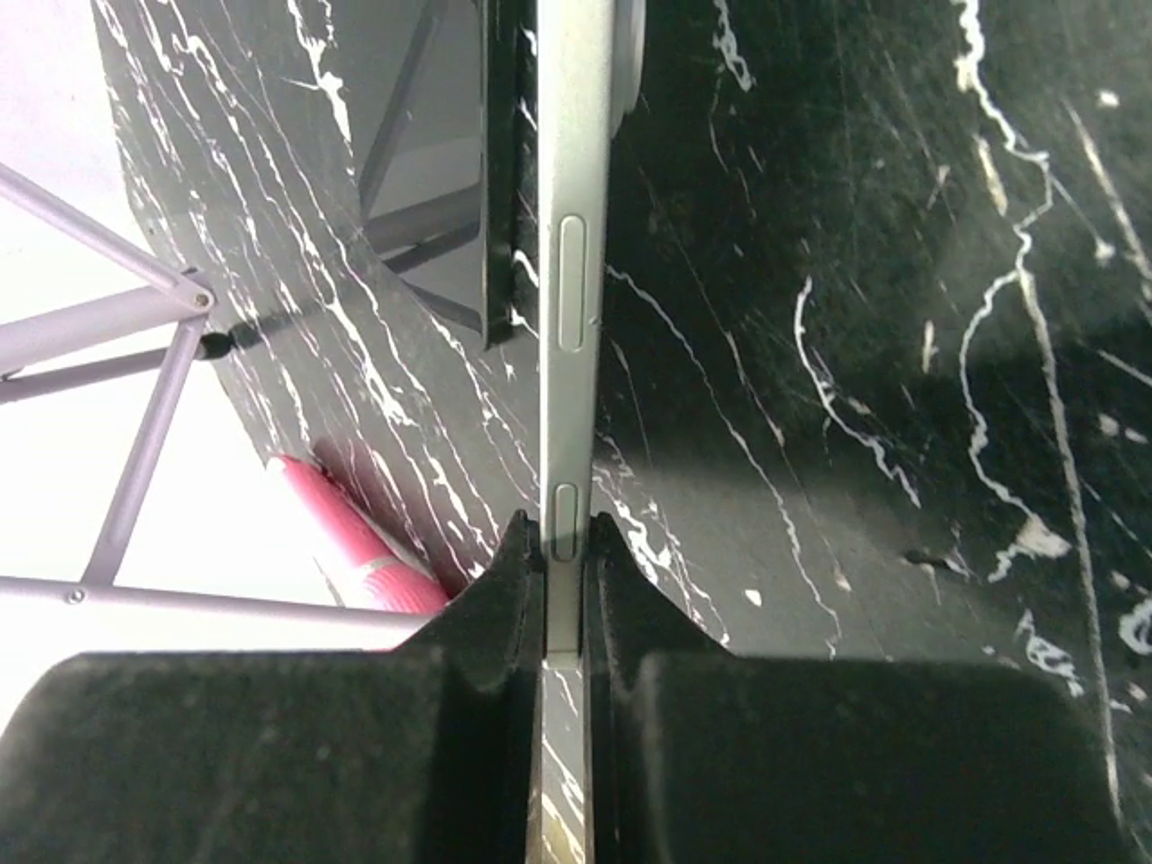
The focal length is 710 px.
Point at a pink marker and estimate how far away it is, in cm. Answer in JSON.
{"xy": [353, 557], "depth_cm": 35.6}
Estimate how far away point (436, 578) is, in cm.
34.8
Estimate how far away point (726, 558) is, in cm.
15.9
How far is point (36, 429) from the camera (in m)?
0.608
